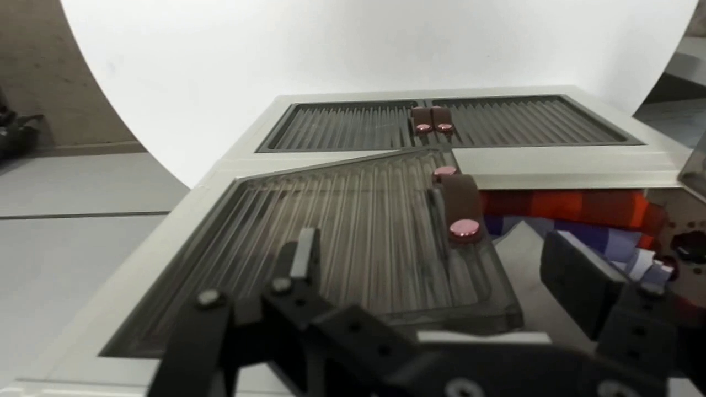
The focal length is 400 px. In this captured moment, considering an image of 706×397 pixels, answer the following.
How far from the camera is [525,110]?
1.754ft

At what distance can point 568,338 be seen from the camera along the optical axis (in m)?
0.352

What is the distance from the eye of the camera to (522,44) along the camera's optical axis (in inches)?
23.57

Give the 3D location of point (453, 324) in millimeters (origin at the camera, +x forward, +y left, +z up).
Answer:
(179, -44, -56)

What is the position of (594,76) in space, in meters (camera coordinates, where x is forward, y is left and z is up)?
(0.617, -0.367, 0.186)

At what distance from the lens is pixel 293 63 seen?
0.631 metres

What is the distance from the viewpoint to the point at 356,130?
50.1 cm

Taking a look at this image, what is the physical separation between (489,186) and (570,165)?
0.255 ft

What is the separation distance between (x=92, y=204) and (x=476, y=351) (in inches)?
49.36

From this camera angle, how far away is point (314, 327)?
93 millimetres

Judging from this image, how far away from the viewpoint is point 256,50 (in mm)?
626

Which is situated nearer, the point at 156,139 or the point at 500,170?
the point at 500,170

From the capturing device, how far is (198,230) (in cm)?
30.2

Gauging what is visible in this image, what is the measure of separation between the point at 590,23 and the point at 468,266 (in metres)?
0.551

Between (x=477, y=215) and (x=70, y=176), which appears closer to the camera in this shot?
(x=477, y=215)

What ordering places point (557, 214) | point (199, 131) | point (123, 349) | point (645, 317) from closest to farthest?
point (645, 317) → point (123, 349) → point (557, 214) → point (199, 131)

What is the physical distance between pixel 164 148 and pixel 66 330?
22.14 inches

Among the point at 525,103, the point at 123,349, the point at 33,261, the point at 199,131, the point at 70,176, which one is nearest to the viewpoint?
the point at 123,349

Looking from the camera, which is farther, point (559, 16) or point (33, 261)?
point (33, 261)

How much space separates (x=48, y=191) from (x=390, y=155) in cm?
126.6

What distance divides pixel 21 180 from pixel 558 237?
1625 mm

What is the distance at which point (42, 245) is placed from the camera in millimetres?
913

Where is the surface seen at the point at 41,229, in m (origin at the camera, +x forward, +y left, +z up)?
(0.986, 0.757, -0.074)
